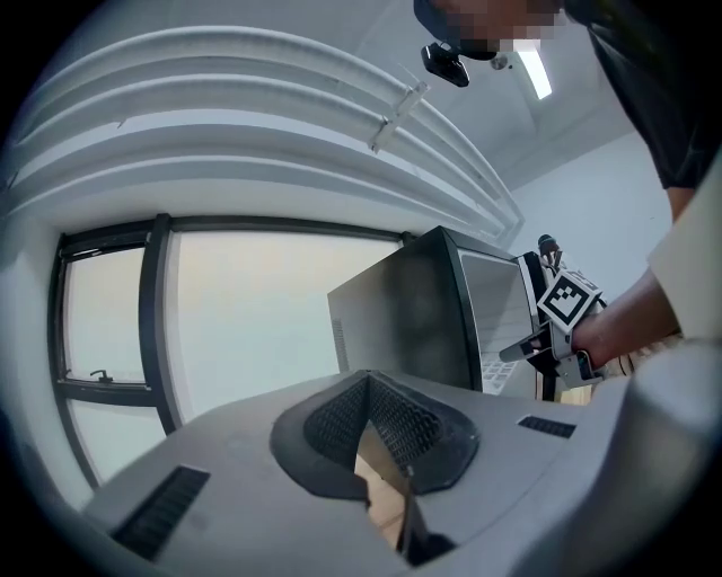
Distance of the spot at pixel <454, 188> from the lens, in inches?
The spot at pixel <454, 188> sits about 48.9 inches away.
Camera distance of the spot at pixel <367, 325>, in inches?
Close to 11.0 inches.
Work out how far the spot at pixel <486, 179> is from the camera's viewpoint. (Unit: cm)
Depth: 106.5 centimetres.
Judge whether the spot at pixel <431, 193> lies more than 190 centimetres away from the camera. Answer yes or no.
No
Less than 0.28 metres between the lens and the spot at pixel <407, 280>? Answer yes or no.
Yes
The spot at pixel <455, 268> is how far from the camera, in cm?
15.2 centimetres, roughly.
